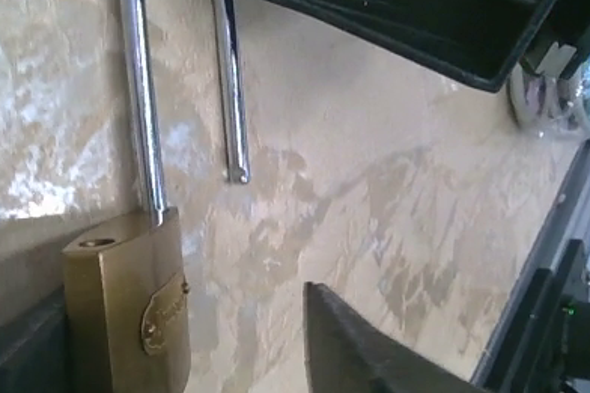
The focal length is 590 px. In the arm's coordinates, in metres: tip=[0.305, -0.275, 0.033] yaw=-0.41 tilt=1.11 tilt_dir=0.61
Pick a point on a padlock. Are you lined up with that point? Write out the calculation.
Padlock: at (125, 285)
Where the gripper would land, going straight down: (182, 293)
Offset right in the image: about -0.027 m
Offset up in the image: about 0.006 m
Image right, in the arm's axes = (cos(yaw), sin(yaw)) = (cos(-0.41), sin(-0.41)) = (0.917, -0.399)
Image up, in the arm's axes = (-sin(yaw), cos(yaw)) = (0.399, 0.917)
Move = offset right * image right + offset up * image up = -0.027 * (0.917, -0.399) + 0.006 * (0.399, 0.917) = (-0.022, 0.016) m
Target = tip + move = (0.305, -0.275) + (-0.022, 0.016) = (0.283, -0.259) m
Distance to move = sqrt((-0.022)^2 + 0.016^2) = 0.027 m
Lined up (within 0.02 m)? 0.027 >= 0.02, so no
